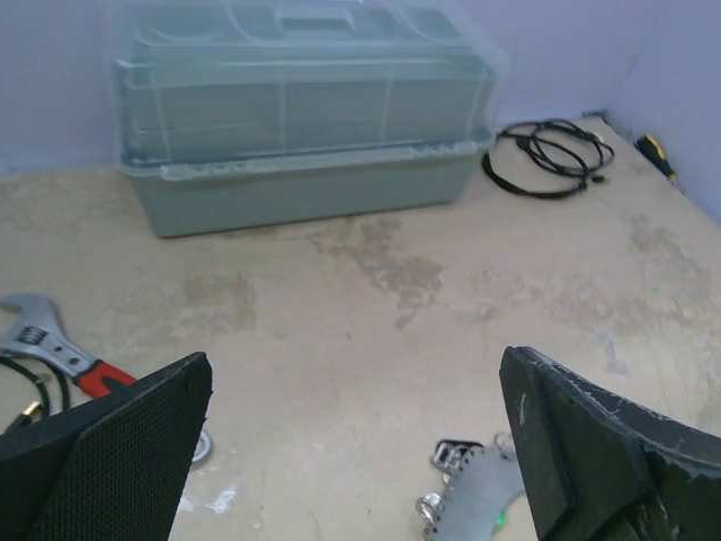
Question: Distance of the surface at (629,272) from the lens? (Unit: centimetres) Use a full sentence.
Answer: Along the camera's viewing axis, the surface at (629,272) is 63.0 centimetres out.

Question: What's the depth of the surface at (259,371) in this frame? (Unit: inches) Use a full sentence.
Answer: Looking through the camera, the surface at (259,371) is about 18.7 inches away.

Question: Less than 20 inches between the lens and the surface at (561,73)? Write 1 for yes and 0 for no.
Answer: 0

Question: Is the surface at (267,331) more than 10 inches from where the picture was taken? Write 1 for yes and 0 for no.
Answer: 1

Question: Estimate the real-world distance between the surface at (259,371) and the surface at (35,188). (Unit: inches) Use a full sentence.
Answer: From the surface at (259,371) to the surface at (35,188) it is 14.7 inches.

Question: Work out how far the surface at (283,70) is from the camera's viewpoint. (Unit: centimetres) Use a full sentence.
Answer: Relative to the camera, the surface at (283,70) sits at a depth of 45.7 centimetres.

